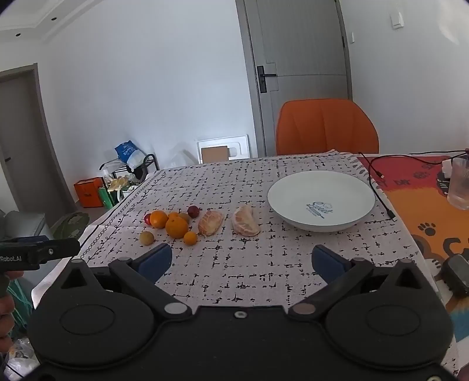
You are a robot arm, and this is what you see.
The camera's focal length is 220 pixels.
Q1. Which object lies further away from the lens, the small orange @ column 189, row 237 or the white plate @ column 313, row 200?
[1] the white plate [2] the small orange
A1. 1

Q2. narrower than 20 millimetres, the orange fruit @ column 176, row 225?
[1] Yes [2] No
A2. 2

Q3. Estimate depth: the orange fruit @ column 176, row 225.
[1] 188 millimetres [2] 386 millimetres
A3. 2

